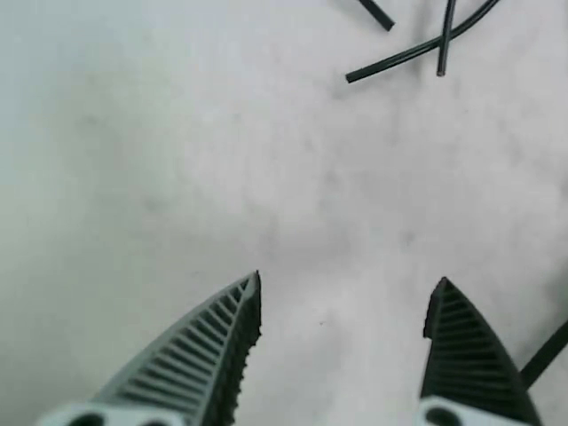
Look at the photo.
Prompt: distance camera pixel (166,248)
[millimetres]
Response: I'd say 174 millimetres.

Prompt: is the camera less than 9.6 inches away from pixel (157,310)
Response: yes

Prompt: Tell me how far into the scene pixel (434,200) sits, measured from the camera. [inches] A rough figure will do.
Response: Looks like 6 inches.

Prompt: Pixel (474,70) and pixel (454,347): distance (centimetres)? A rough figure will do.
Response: Approximately 12 centimetres.

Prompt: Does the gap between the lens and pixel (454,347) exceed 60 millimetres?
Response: yes

